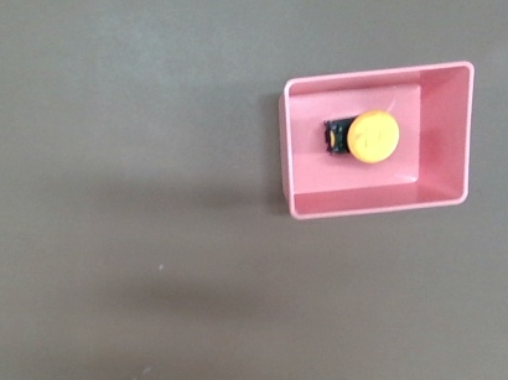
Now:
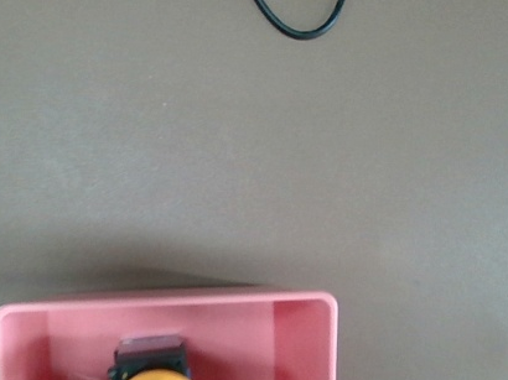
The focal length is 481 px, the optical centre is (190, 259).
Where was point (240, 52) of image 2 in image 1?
out of view
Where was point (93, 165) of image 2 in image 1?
[307, 7]
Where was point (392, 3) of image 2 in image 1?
out of view
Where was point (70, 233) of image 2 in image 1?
[293, 53]
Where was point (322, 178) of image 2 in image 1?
[456, 2]
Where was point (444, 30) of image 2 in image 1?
out of view
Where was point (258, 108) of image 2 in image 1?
out of view
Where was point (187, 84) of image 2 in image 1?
out of view
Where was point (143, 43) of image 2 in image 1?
out of view
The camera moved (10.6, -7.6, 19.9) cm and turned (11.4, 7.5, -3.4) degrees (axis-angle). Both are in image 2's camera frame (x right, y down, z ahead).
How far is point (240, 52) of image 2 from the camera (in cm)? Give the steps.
Match in image 1: out of view, so can't triangulate
Depth ≈ 26.2 cm
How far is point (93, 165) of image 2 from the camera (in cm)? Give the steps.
Match in image 1: (307, 7)
Lens distortion: small
Without the rotation = (307, 7) rotated by (-11.4, -7.5, 3.4) degrees = (246, 128)
Shift in x = 246 - 93 = 153 px
Pixels from centre = 246 - 190 = 56 px
Depth = (focal length × move right - pixels from centre × move ahead) / shift = (481 × 10.6 - 56 × 19.9) / 153 = (5098.6 - 1114.4) / 153 = 3984.2 / 153 = 26.0 cm
